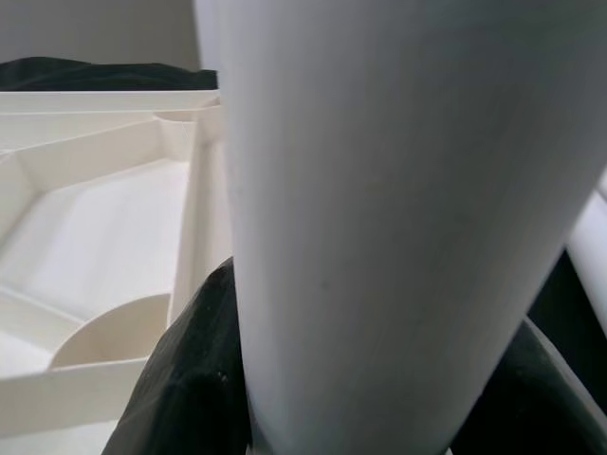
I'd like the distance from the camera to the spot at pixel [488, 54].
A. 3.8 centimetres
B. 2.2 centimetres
A

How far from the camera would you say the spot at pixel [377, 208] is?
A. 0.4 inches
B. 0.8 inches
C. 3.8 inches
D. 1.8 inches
D

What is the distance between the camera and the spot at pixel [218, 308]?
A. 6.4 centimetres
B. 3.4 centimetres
A

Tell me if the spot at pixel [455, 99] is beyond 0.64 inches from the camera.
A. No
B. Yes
B

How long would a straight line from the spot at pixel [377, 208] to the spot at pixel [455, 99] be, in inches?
0.6 inches

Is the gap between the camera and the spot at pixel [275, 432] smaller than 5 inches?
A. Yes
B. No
A

